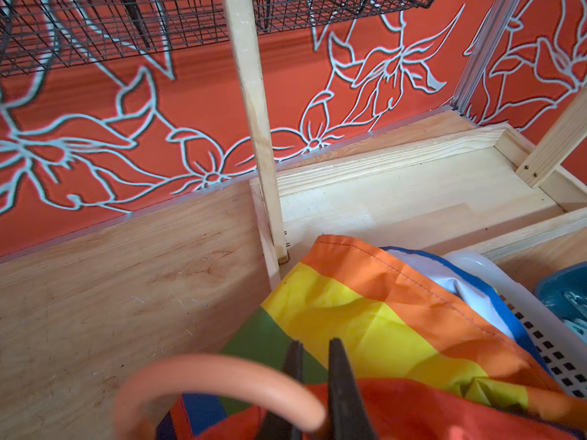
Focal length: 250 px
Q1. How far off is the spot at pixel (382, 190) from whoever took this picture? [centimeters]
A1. 46 cm.

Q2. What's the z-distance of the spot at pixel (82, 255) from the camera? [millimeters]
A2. 422 mm.

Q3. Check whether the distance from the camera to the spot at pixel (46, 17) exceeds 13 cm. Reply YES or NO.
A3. YES.

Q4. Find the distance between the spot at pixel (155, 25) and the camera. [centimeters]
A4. 31 cm.

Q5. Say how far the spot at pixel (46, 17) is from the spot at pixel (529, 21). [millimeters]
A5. 802 mm.

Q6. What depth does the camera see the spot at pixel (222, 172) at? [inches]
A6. 20 in.

